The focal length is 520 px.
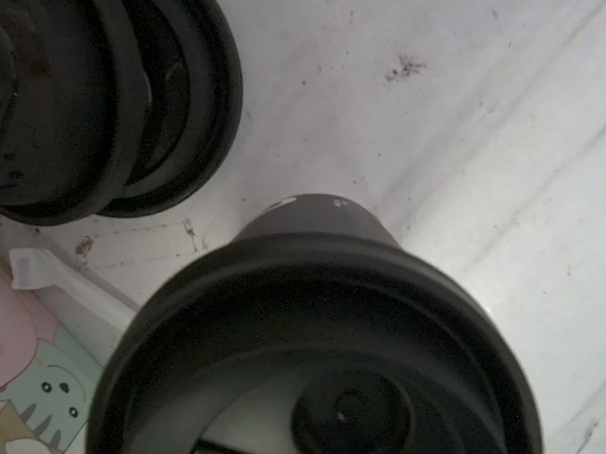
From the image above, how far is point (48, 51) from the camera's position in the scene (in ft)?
0.471

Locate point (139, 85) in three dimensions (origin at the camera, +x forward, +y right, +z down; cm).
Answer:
(15.5, -4.8, -3.9)

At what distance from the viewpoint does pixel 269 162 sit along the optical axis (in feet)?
0.633

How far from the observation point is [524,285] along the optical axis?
203mm

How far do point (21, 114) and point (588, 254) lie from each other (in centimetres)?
20.4

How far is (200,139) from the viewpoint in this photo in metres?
0.178

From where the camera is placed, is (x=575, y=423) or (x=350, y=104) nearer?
(x=350, y=104)

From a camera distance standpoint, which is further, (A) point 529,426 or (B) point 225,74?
(B) point 225,74

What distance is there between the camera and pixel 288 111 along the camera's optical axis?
18.8 centimetres

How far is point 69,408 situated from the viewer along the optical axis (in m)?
0.187

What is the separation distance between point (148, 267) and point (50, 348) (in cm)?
4.6

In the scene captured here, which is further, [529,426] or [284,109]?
[284,109]

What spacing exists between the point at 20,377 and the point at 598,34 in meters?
0.229

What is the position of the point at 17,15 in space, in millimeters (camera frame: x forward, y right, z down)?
(145, -78, -54)

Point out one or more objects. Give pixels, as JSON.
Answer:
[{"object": "takeout coffee", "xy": [314, 440]}]

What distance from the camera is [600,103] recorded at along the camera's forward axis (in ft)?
0.607

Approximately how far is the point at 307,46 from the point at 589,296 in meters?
0.143

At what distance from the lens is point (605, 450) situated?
220 millimetres
